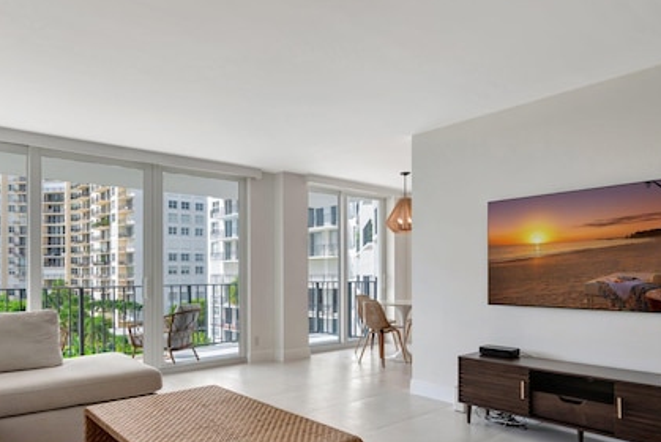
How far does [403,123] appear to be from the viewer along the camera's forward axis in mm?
4184

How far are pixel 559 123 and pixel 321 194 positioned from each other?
370 cm

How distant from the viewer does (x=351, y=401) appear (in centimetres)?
399

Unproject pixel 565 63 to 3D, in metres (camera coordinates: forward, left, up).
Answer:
(3.14, -1.38, 0.92)

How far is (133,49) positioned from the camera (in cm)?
264

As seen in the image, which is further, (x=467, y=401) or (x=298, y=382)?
(x=298, y=382)

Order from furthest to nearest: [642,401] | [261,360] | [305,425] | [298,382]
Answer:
[261,360] > [298,382] > [642,401] > [305,425]

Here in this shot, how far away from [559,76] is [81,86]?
311 centimetres

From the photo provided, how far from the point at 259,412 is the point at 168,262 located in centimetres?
327

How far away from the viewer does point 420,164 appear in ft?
14.7

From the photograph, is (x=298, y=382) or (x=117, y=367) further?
(x=298, y=382)

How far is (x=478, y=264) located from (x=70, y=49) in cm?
325

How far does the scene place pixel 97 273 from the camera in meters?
4.55

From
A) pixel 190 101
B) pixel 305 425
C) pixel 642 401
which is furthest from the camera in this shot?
pixel 190 101

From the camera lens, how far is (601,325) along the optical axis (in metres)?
3.32

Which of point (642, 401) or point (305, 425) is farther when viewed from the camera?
point (642, 401)

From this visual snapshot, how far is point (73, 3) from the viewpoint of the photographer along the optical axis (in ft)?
7.16

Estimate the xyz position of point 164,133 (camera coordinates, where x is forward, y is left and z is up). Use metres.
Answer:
(4.20, 1.50, 0.78)

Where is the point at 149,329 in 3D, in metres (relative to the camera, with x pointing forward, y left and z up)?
(4.76, 1.93, -1.15)

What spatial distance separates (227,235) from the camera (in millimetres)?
5737

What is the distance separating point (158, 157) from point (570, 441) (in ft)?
14.1

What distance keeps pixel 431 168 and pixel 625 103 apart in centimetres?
145

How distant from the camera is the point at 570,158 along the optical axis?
141 inches
